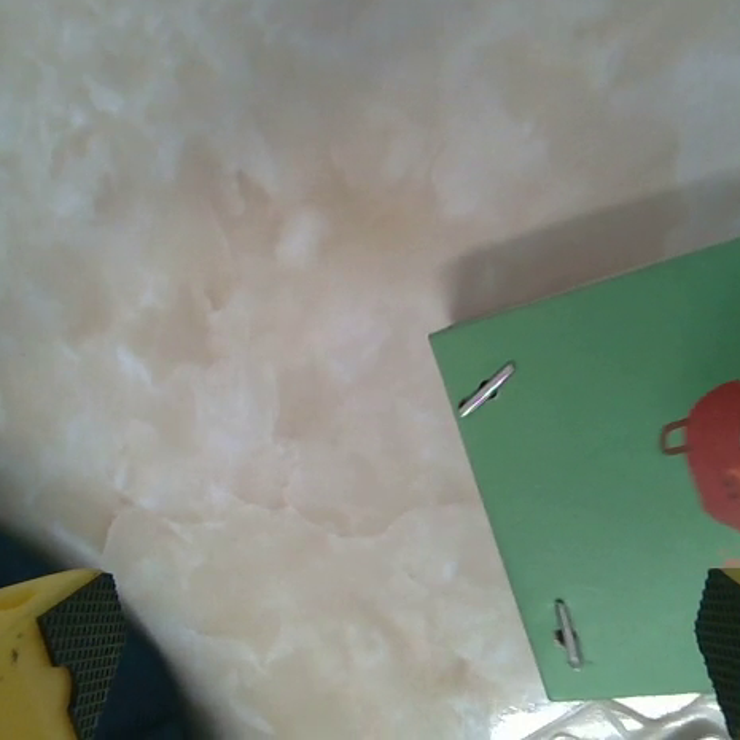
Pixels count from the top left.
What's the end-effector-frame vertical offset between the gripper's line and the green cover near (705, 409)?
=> up by 0.5 inches
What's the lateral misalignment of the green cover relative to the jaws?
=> right by 2.2 inches
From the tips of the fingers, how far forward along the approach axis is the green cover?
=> 1.4 inches
